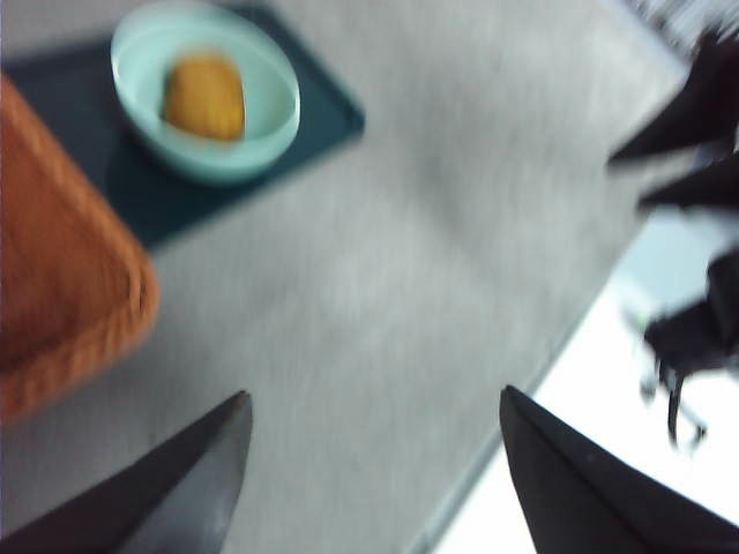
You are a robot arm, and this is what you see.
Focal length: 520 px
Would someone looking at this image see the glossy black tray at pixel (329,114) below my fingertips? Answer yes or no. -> no
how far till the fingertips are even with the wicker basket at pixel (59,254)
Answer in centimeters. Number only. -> 17.3
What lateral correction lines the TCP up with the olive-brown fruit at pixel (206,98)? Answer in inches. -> left 4.6
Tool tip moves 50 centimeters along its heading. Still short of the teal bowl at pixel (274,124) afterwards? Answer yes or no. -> no
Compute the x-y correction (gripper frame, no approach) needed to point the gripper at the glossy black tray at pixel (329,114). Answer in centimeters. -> left 4.4, up 4.4
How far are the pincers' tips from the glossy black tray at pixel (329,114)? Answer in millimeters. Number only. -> 386
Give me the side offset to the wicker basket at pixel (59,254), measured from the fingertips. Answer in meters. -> left 0.177
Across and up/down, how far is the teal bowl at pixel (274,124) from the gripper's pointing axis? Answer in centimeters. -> left 7.9, up 4.1
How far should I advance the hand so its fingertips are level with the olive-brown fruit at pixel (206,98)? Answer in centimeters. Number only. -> 27.1
